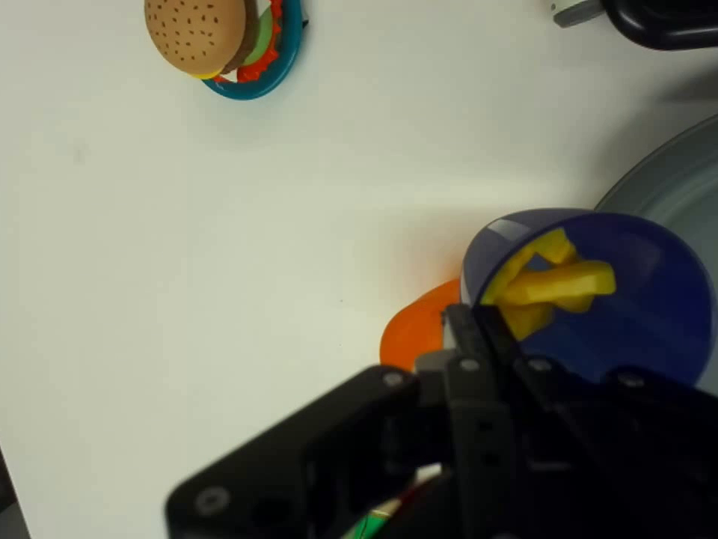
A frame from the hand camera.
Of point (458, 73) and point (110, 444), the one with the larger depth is point (110, 444).
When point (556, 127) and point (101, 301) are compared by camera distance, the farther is point (101, 301).
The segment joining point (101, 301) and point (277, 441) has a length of 48.0 centimetres.
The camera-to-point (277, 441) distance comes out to 10.0 centimetres.
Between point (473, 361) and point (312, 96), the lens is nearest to point (473, 361).
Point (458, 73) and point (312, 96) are 10.0 centimetres apart.
